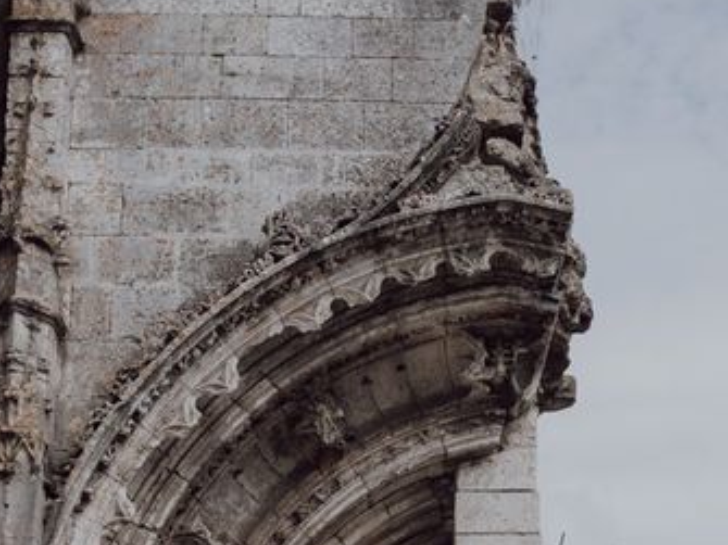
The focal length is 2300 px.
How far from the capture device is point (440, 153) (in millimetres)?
11951

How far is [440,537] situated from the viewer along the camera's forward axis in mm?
12541

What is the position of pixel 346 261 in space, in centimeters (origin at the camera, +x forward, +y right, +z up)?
(1164, -9, 5)

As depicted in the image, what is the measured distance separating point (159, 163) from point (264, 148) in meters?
0.55

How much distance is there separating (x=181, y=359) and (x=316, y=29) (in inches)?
82.3

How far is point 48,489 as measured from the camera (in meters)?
11.3

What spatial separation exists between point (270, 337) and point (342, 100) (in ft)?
4.85

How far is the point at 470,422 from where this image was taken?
12117mm

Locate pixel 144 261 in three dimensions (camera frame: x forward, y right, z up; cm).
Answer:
(1193, -113, 6)

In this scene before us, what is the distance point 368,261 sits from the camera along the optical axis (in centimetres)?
1166

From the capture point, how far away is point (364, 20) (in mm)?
12446

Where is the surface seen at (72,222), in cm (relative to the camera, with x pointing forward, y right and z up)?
(1201, -151, 26)

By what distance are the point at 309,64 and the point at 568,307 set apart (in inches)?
75.1

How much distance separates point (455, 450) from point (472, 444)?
98mm

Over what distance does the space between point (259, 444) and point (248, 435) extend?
0.16 m

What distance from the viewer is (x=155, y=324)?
11.8m

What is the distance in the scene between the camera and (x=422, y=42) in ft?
40.7

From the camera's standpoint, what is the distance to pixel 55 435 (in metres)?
11.6
